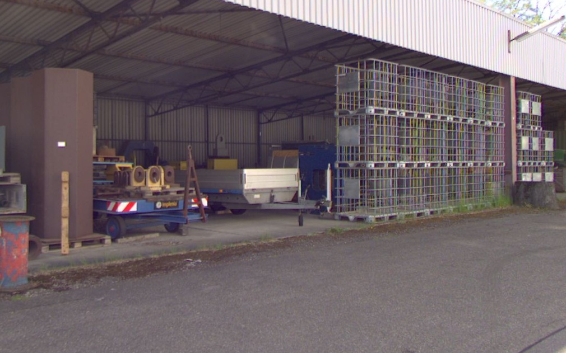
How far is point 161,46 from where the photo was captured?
17366mm

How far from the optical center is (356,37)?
19.0 metres

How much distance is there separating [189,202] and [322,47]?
10.7 metres

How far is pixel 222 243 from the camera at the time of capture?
881 centimetres

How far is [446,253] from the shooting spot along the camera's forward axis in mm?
8960

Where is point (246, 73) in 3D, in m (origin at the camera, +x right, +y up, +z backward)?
(-1.52, 4.02, -22.45)

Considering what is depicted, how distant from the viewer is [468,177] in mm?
17459

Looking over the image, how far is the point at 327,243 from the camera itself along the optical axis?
9510 mm

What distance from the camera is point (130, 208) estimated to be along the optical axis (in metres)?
8.71

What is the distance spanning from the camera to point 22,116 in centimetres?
864

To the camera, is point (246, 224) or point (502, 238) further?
point (246, 224)

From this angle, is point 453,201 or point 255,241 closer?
point 255,241

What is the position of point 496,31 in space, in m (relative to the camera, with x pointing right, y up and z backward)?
(6.10, 4.08, -17.18)

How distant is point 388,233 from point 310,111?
1758 centimetres

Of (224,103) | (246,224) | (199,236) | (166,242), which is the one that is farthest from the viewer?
(224,103)

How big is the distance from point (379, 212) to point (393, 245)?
3392 mm

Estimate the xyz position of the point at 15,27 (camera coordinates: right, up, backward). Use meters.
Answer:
(-7.19, 3.86, -13.96)

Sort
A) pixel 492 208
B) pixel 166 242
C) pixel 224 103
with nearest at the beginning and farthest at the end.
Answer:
pixel 166 242
pixel 492 208
pixel 224 103

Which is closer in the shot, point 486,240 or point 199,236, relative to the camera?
point 199,236

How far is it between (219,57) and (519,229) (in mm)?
11232

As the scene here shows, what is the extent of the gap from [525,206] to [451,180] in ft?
8.04

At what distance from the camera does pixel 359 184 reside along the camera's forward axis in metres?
12.5

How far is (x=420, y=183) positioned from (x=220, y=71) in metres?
10.2
